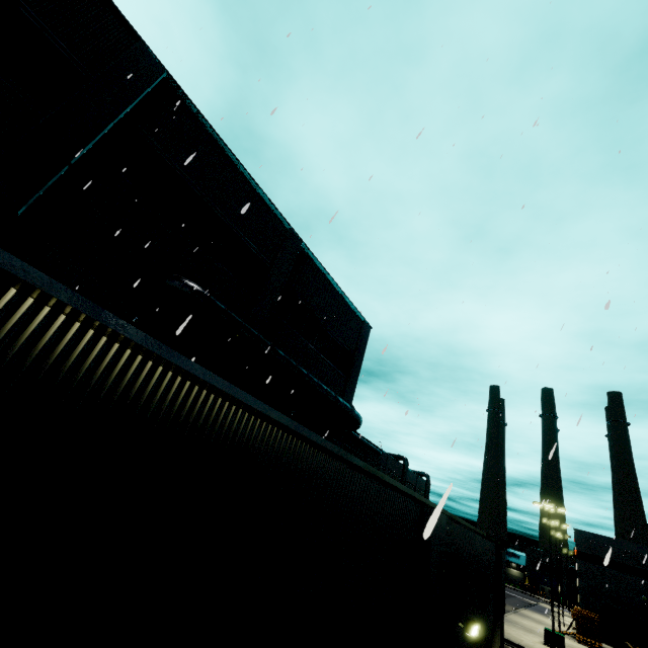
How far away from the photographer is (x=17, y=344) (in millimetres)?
1729

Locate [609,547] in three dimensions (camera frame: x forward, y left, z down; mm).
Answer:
(40312, -35462, 27778)

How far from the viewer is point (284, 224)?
50.2ft

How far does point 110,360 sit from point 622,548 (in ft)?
196

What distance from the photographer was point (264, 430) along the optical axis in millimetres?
3098

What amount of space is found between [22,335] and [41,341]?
3.3 inches

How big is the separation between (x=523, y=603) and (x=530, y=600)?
13.9m

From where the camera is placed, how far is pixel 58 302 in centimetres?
171

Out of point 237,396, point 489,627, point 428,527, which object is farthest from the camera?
point 489,627

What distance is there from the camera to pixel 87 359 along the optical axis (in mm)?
1978

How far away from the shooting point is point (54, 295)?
1.64 metres

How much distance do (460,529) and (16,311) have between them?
9626mm

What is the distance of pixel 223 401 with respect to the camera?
274 centimetres

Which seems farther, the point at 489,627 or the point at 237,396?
the point at 489,627

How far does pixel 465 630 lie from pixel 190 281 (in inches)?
473

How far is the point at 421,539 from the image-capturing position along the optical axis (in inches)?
232

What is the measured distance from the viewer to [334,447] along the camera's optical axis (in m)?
3.53

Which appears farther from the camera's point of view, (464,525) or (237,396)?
(464,525)

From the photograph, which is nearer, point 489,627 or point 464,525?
point 464,525

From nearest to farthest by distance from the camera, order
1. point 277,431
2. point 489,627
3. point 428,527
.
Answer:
point 428,527
point 277,431
point 489,627

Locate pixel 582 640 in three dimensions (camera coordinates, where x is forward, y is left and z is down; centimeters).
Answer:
(3155, -2519, 3081)

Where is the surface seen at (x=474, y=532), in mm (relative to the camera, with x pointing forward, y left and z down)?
(8859, -4111, 5689)

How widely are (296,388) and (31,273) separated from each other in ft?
42.7
